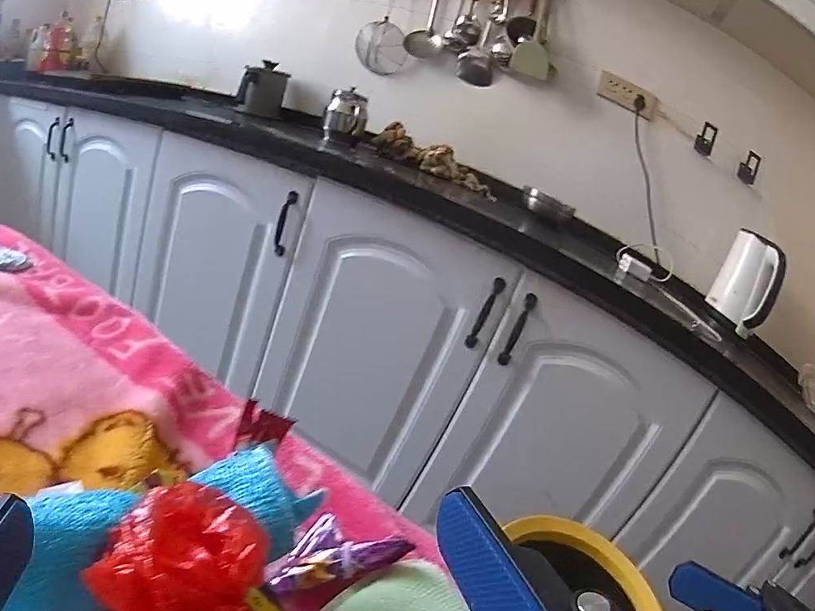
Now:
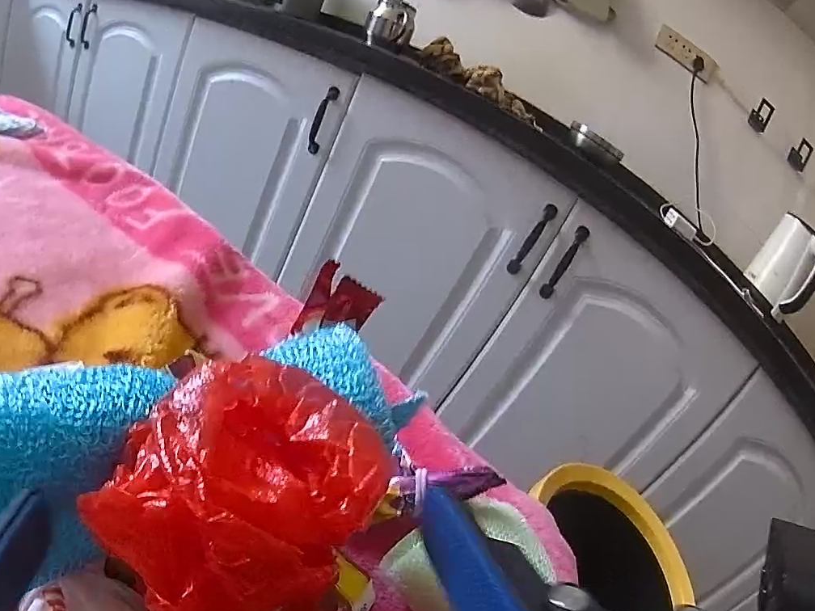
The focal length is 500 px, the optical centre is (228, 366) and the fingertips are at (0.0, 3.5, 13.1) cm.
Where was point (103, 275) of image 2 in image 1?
[92, 403]
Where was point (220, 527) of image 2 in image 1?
[160, 583]
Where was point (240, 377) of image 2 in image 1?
[175, 496]
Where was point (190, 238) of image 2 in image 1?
[162, 365]
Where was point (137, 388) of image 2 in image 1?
[116, 504]
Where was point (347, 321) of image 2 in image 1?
[266, 441]
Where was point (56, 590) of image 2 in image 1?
out of view
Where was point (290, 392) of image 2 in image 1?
[206, 503]
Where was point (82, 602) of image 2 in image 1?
out of view
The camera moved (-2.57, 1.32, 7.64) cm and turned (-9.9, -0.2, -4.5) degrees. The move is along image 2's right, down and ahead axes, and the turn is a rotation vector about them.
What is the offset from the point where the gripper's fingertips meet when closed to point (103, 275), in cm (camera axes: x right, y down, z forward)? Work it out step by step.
Same point in image 1: (92, 403)
Lens distortion: too large to triangulate
Estimated depth ≈ 31.7 cm
Right of the camera ≈ -8.2 cm
Down from the camera ≈ -6.0 cm
From the fingertips = (right, down, depth) − fingertips = (-8.2, -6.0, 31.7) − (0.0, 3.5, 13.1) = (-8.2, -9.5, 18.6) cm
Between the fingers? no
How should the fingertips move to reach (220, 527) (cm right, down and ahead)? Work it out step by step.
Same point in image 1: (160, 583)
Lens distortion: too large to triangulate
Estimated depth ≈ 9.0 cm
Right of the camera = (x − centre x) × depth ÷ focal length = (220 − 228) × 9.0 ÷ 500 = -0.1 cm
Down from the camera = (y − centre y) × depth ÷ focal length = (527 − 366) × 9.0 ÷ 500 = 2.9 cm
From the fingertips = (right, down, depth) − fingertips = (-0.1, 2.9, 9.0) − (0.0, 3.5, 13.1) = (-0.1, -0.6, -4.1) cm
Between the fingers? maybe
